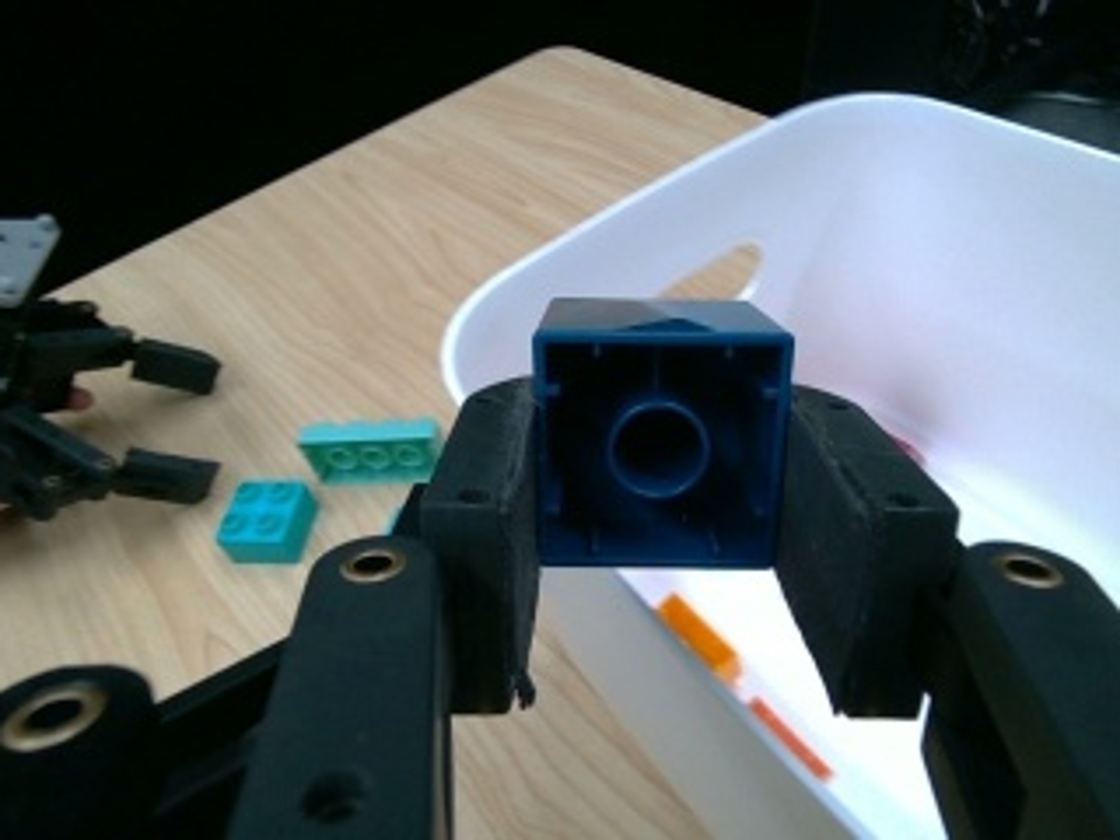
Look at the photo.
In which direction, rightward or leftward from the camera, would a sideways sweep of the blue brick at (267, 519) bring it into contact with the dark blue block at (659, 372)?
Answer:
Rightward
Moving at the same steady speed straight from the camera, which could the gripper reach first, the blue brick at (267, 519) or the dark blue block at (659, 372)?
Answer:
The dark blue block
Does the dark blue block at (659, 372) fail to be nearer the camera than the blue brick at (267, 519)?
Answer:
No
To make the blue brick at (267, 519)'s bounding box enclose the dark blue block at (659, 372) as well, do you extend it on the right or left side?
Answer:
Right
